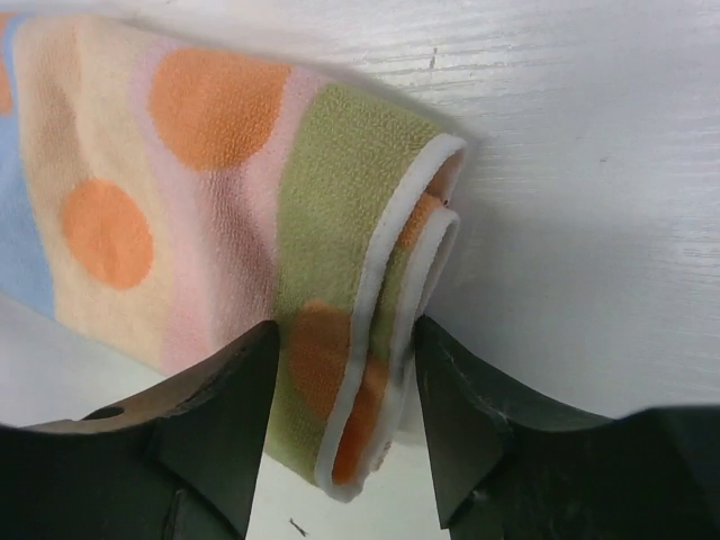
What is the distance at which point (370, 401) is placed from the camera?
0.139 m

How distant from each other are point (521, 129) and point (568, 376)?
74 millimetres

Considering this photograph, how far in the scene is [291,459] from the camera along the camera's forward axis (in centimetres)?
15.0

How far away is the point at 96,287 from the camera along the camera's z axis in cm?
18.7

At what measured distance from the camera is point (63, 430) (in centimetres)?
5.9

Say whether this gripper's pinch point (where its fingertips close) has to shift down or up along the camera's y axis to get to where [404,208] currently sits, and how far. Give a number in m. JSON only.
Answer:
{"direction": "up", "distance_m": 0.035}

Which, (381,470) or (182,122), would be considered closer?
(182,122)

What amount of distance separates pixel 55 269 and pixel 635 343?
0.733 feet

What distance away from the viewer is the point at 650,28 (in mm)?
95

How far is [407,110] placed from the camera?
11.5 cm

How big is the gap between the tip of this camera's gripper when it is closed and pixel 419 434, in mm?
53

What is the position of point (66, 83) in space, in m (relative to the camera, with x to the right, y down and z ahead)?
(-0.104, -0.067, 0.155)

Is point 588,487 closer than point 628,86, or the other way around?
point 588,487

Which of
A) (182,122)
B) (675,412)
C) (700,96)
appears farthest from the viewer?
(182,122)

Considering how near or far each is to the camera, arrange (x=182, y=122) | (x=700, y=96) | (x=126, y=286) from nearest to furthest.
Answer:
(x=700, y=96) < (x=182, y=122) < (x=126, y=286)

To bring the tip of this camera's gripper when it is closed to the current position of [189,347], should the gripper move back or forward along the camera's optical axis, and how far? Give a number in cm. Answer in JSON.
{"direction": "forward", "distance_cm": 2.2}

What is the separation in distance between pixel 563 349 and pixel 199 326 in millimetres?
124

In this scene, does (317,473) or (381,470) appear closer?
(317,473)

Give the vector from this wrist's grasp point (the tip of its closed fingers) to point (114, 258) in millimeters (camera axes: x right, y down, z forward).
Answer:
(-94, -25, 27)

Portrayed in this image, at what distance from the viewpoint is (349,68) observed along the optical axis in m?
0.128

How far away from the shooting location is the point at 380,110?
11.4cm

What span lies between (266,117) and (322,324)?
0.062 meters

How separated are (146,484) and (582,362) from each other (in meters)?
0.116

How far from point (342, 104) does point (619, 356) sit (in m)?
0.103

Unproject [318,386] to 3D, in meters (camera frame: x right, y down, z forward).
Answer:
(-0.014, 0.035, 0.139)

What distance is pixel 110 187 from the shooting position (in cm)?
16.4

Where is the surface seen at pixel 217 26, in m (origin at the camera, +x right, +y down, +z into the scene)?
(-0.047, -0.080, 0.143)
